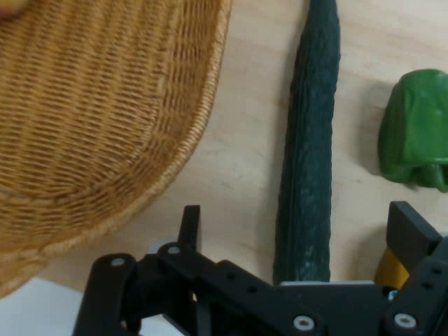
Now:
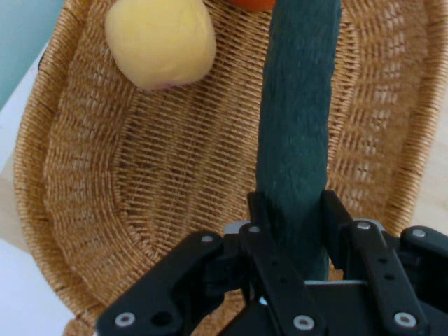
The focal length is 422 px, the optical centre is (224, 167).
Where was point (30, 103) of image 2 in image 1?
out of view
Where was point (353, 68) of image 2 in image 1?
out of view
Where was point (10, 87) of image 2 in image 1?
out of view
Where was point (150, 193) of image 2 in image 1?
out of view
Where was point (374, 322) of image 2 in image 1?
on the gripper
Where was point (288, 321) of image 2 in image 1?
on the gripper
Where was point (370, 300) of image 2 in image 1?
on the gripper
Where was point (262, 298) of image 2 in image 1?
on the gripper
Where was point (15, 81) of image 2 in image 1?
out of view
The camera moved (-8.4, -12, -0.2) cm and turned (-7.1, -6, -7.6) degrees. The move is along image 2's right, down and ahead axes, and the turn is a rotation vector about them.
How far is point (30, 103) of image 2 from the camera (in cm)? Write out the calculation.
Match in image 1: out of view, so can't triangulate
Depth by eye ~ 27.5 cm
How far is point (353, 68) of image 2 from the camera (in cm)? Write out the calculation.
Match in image 1: out of view, so can't triangulate
Depth by eye ~ 32.7 cm
